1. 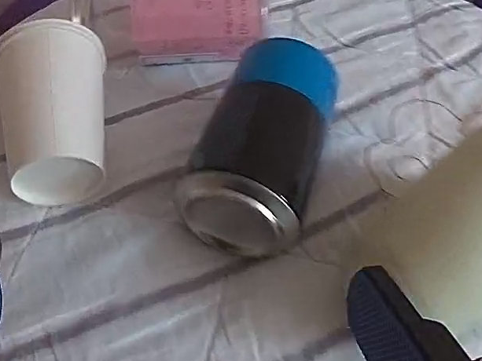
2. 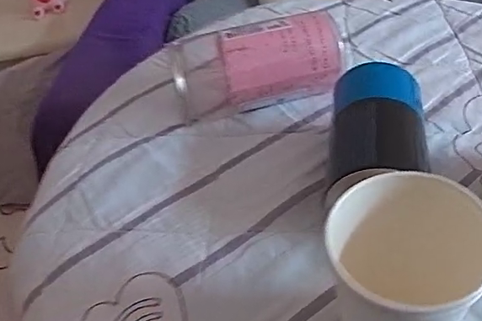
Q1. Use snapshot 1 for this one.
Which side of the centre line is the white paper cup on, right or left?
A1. left

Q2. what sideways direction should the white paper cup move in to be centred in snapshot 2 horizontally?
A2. left

